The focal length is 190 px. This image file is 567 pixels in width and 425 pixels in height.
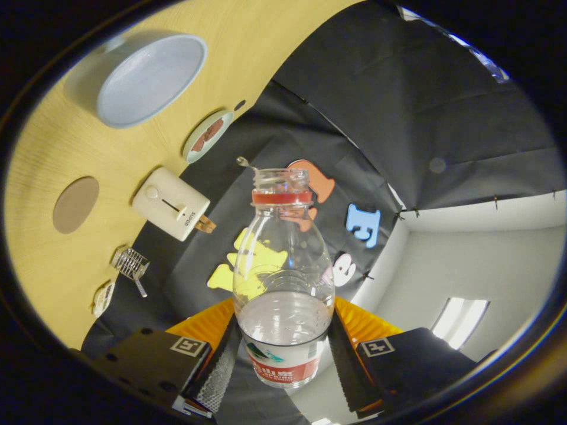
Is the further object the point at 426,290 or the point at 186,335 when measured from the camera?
the point at 426,290

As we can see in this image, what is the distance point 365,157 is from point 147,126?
1.242m

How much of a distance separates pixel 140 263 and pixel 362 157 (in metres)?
1.337

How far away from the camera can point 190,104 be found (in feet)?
0.927

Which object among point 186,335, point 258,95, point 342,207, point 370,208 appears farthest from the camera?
point 370,208

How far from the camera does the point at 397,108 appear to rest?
73.9 cm

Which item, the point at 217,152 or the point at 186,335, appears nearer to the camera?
the point at 186,335

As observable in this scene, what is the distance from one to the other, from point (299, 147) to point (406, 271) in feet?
6.944

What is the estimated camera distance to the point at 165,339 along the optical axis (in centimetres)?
5.8

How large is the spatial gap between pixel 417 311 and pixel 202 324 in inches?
92.70

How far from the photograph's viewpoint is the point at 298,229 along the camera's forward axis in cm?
9.4

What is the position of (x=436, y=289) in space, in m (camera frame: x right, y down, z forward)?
(1.661, 0.934, 1.435)

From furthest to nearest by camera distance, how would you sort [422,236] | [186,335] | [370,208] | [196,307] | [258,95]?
[422,236], [370,208], [196,307], [258,95], [186,335]

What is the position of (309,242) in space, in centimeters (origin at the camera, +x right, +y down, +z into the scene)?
(1.3, 1.7, 9.4)

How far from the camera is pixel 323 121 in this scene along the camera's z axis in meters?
0.986

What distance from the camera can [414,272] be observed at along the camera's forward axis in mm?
1833

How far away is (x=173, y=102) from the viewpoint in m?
0.220

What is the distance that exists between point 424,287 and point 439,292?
23.2 centimetres

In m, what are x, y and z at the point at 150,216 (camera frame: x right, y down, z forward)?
(-0.289, 0.007, 0.352)

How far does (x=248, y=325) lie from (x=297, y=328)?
27mm

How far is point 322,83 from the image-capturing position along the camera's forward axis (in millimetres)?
757

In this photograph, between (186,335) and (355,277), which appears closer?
(186,335)

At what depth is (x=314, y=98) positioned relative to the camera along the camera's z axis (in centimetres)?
86.4
